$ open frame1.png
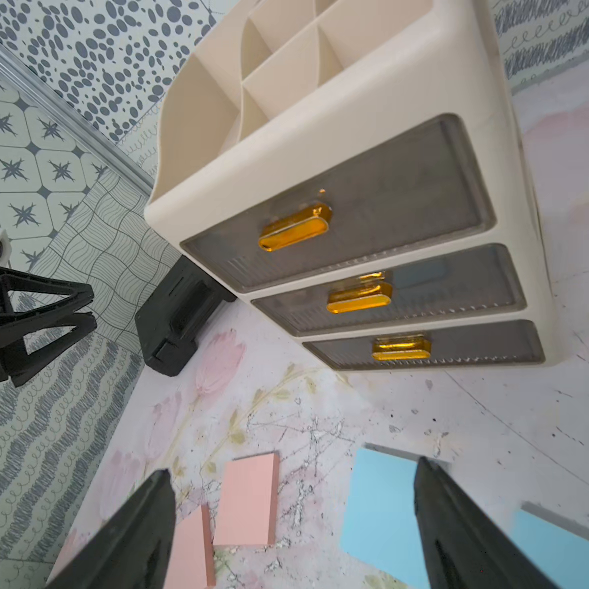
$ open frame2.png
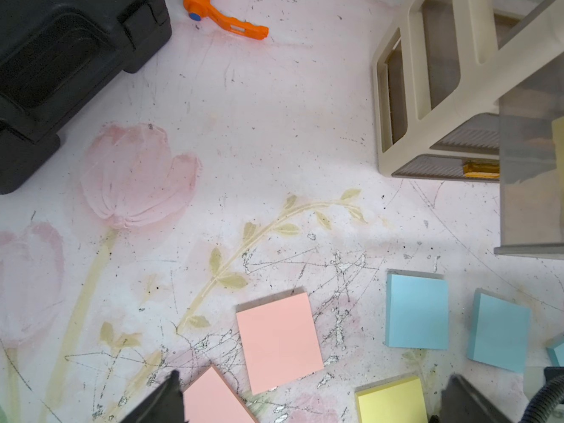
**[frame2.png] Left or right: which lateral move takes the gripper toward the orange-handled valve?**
left

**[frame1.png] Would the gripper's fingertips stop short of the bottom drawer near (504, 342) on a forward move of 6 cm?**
yep

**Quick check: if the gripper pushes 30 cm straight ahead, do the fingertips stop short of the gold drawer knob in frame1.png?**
nope

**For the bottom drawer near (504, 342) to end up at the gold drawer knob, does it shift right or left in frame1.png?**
left

